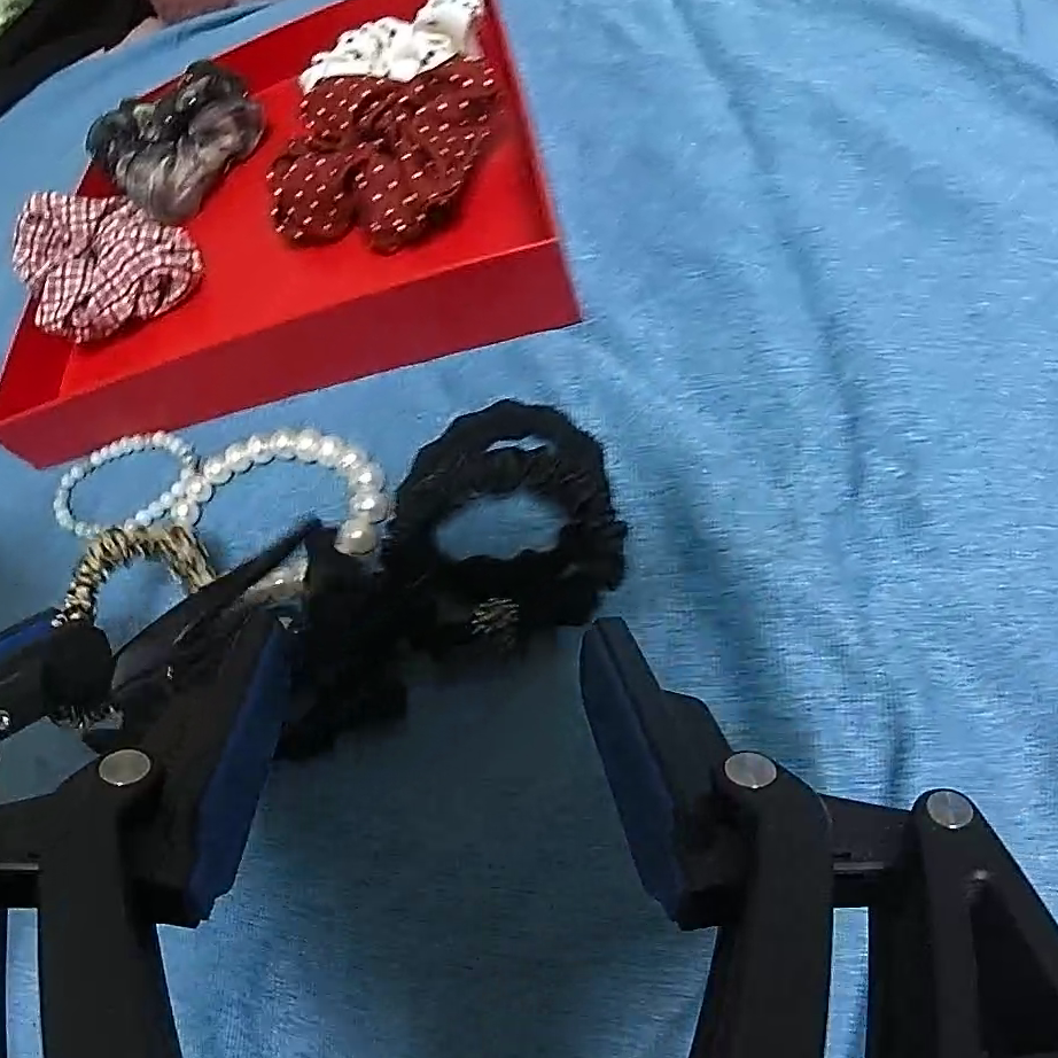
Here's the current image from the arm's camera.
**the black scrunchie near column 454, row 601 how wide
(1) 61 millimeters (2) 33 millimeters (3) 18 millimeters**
1

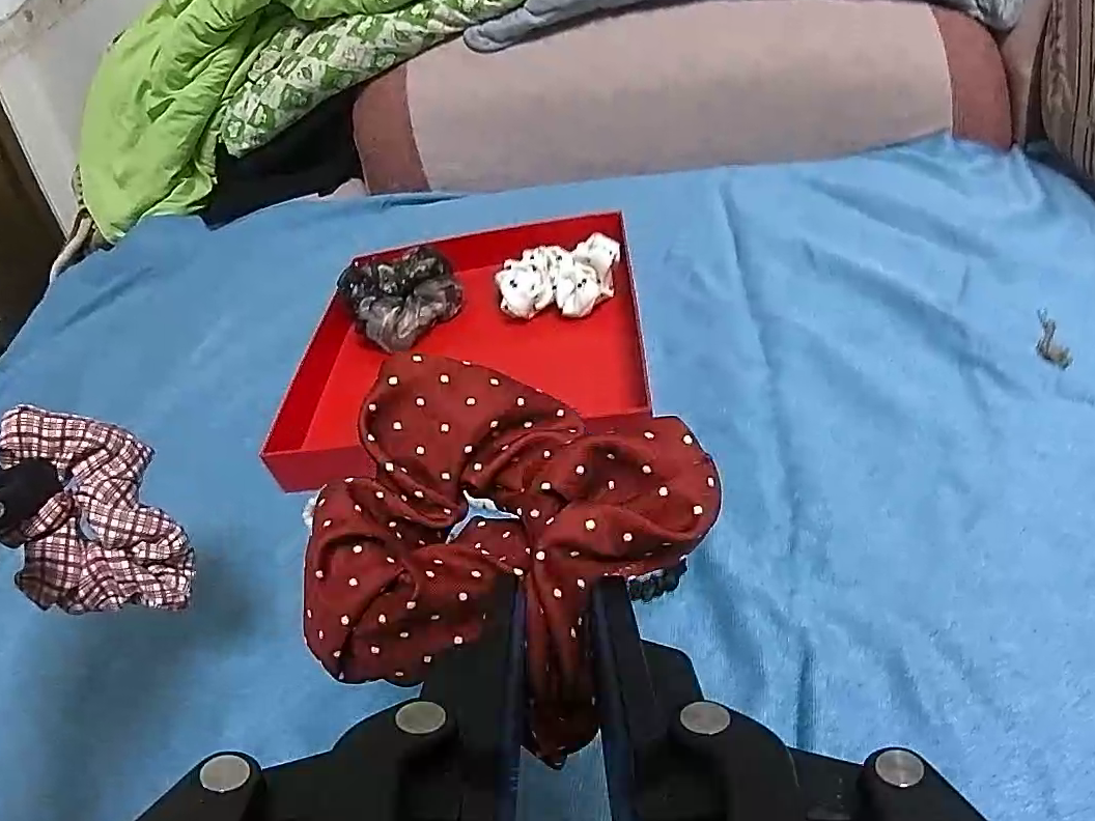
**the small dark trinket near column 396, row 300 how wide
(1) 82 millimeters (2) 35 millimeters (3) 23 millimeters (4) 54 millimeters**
1

